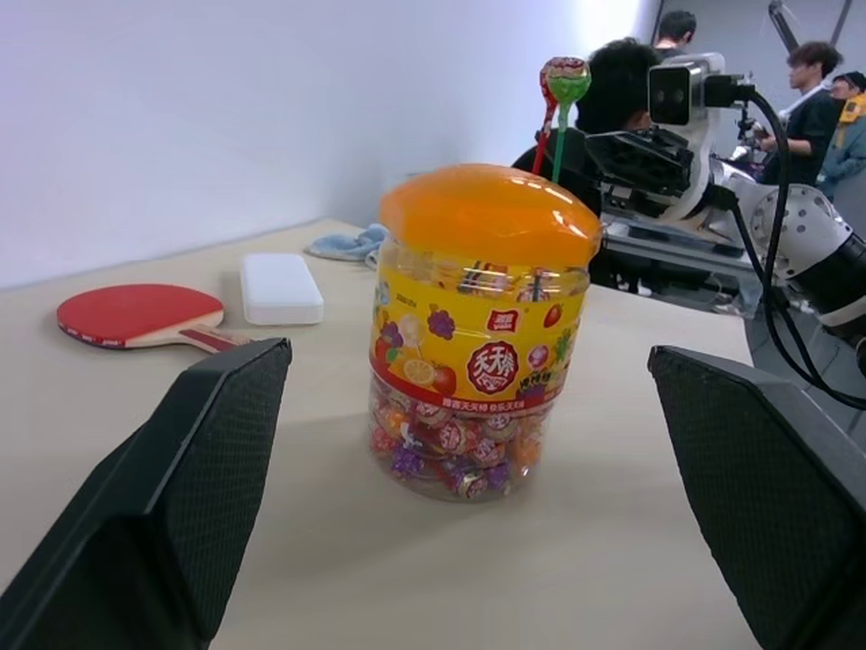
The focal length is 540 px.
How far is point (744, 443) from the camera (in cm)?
7.3
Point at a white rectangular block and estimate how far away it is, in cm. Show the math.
Pixel: (280, 287)
Edges: (241, 289), (318, 289)
Size in pixels = 318 - 241 = 77 px
Real size: about 8.1 cm
Depth = focal length * real size / size in pixels = 540 * 8.1 / 77 = 56.8 cm
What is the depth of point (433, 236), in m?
0.299
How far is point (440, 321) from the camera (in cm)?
31.0
